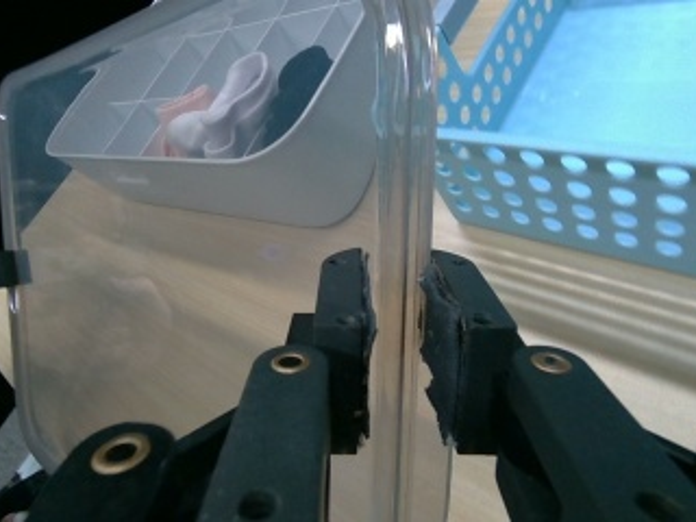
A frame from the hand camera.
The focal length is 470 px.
Input: What's the depth to the spot at 120,370?
a: 14.7 cm
b: 49.9 cm
c: 91.7 cm
d: 27.1 cm
Output: d: 27.1 cm
Input: For this image, determine the depth of the spot at 59,155.
a: 53.0 cm
b: 27.1 cm
Output: b: 27.1 cm
Input: I'd like the distance from the camera to the spot at 46,359.
a: 64.4 cm
b: 29.5 cm
c: 6.2 cm
d: 13.5 cm
Output: b: 29.5 cm
Input: Give me the depth of the spot at 677,120.
a: 22.6 cm
b: 42.1 cm
c: 12.2 cm
Output: a: 22.6 cm
Input: what is distance between the spot at 120,370 and the spot at 677,120
a: 32.2 cm
b: 47.2 cm
c: 69.1 cm
Output: a: 32.2 cm
Input: Quick one: depth of the spot at 25,370?
a: 14.5 cm
b: 62.5 cm
c: 129.8 cm
d: 30.1 cm
Output: d: 30.1 cm
